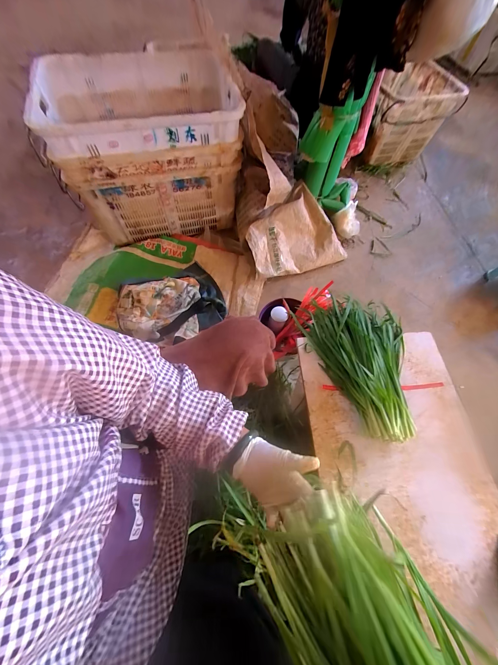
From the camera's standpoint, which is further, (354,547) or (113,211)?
(113,211)

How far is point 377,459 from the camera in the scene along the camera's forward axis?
57.3 cm

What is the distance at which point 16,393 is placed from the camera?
17.4 cm

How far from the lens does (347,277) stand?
126.2 cm

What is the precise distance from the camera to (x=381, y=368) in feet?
2.027

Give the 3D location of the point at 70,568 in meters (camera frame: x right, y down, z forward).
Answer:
(-0.155, 0.205, 0.211)

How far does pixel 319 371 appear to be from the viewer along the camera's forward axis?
662mm

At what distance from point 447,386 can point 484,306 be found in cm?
87.4

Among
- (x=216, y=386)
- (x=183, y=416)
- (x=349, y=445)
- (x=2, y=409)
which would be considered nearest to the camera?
(x=2, y=409)

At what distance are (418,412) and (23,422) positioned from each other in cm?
76.4

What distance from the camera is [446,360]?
1.042m

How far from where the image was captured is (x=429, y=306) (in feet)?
3.844

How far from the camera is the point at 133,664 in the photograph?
312mm

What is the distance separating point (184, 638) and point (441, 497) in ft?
1.897

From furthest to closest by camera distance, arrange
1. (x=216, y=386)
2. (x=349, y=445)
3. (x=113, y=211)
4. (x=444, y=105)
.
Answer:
(x=444, y=105) → (x=113, y=211) → (x=349, y=445) → (x=216, y=386)

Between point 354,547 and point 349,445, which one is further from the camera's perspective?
point 349,445

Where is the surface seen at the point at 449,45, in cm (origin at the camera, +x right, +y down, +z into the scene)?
(59.7, -85.3, 72.5)

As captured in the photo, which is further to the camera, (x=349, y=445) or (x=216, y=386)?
(x=349, y=445)

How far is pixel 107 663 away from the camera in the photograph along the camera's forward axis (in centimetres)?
31.2

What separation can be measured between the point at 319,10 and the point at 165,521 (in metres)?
2.243

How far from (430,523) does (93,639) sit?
0.631 m

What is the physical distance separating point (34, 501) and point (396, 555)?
43.3 centimetres

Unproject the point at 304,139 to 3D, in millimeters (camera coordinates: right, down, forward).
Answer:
(269, -925, 1169)
